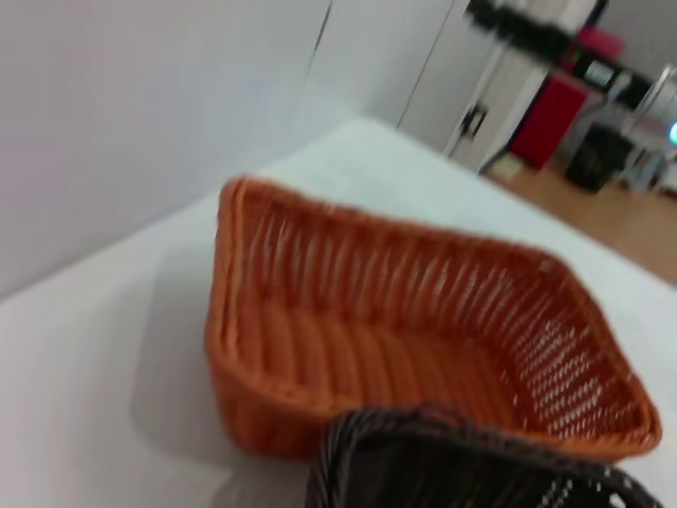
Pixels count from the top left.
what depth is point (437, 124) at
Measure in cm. approx. 131.2 centimeters
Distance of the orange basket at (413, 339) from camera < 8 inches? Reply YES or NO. NO
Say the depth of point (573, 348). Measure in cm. approx. 48.7 centimeters
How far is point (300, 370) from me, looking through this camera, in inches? approx. 17.9 inches
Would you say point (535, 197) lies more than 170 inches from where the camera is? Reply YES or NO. NO
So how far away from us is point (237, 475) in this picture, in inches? approx. 15.2 inches
